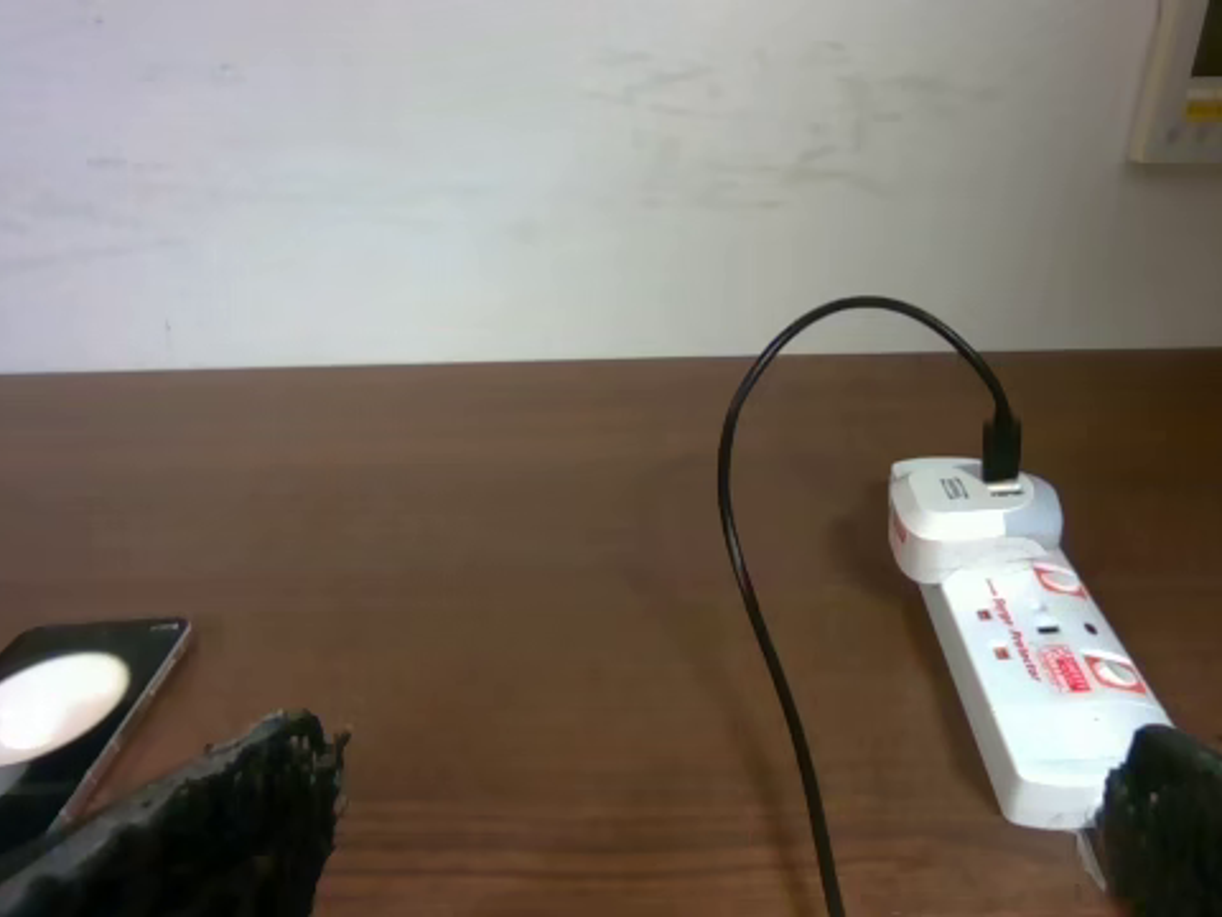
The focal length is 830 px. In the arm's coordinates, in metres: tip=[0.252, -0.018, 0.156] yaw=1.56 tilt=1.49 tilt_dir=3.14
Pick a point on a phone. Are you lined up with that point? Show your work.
Phone: at (21, 742)
Going straight down, the gripper lands: below the picture
Offset right in the picture ~ -0.263 m
Offset up in the picture ~ 0.141 m
Picture right, in the arm's axes = (cos(yaw), sin(yaw)) = (cos(1.56), sin(1.56)) = (0.011, 1.000)
Picture up, in the arm's axes = (-sin(yaw), cos(yaw)) = (-1.000, 0.011)
Move = offset right * picture right + offset up * picture up = -0.263 * (0.011, 1.000) + 0.141 * (-1.000, 0.011) = (-0.144, -0.261) m
Target = tip + move = (0.252, -0.018) + (-0.144, -0.261) = (0.108, -0.279) m
Distance to move = sqrt((-0.144)**2 + (-0.261)**2) = 0.298 m
Lined up (within 0.02 m)? 0.298 >= 0.02, so no
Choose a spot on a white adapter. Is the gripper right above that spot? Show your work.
White adapter: at (1057, 699)
Going straight down, the gripper lands: below the picture
Offset right in the picture ~ 0.114 m
Offset up in the picture ~ 0.149 m
Picture right, in the arm's axes = (cos(yaw), sin(yaw)) = (cos(1.56), sin(1.56)) = (0.011, 1.000)
Picture up, in the arm's axes = (-sin(yaw), cos(yaw)) = (-1.000, 0.011)
Move = offset right * picture right + offset up * picture up = 0.114 * (0.011, 1.000) + 0.149 * (-1.000, 0.011) = (-0.148, 0.116) m
Target = tip + move = (0.252, -0.018) + (-0.148, 0.116) = (0.104, 0.098) m
Distance to move = sqrt((-0.148)**2 + 0.116**2) = 0.188 m
Lined up (within 0.02 m)? 0.188 >= 0.02, so no
